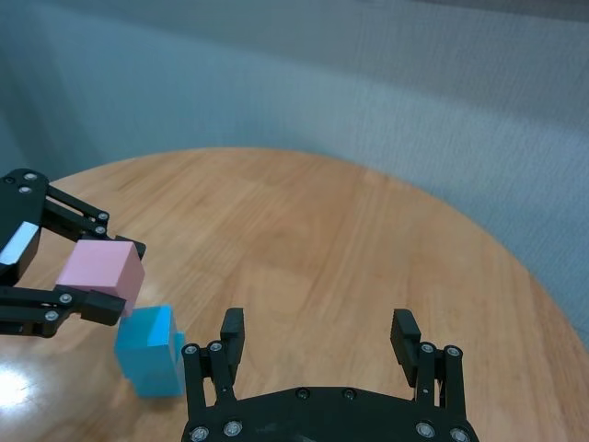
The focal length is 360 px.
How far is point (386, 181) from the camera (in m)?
0.491
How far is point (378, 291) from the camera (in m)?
0.331
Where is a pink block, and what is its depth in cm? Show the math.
Location: (101, 266)
Opposite edges: (71, 252), (140, 285)
Apparent size = √((140 - 71)² + (285 - 252)²) = 76 px
True size ≈ 4.0 cm
Depth = focal length · true size / apparent size = 360 · 4.0 / 76 = 18.9 cm
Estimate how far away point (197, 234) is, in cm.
38.3
